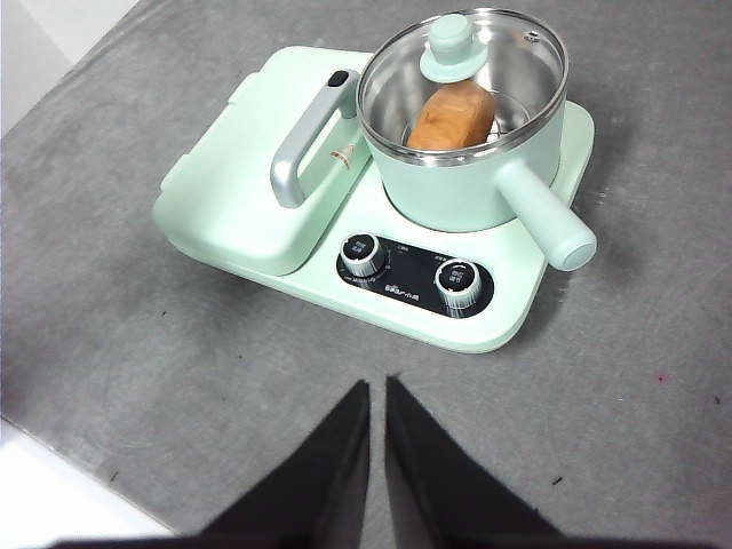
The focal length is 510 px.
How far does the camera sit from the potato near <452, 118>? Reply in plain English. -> The potato near <452, 118> is at a depth of 37.4 centimeters.
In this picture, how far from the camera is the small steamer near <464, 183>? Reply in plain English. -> In this image, the depth of the small steamer near <464, 183> is roughly 36.6 centimeters.
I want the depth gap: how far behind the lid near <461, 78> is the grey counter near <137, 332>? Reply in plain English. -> In this image, the grey counter near <137, 332> is behind the lid near <461, 78> by roughly 16.8 centimeters.
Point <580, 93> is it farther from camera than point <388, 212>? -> yes
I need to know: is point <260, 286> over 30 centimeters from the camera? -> yes
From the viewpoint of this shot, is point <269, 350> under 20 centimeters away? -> no
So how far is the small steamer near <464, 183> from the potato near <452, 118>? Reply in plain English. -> In the real scene, the small steamer near <464, 183> and the potato near <452, 118> are separated by 5.0 centimeters, point to point.
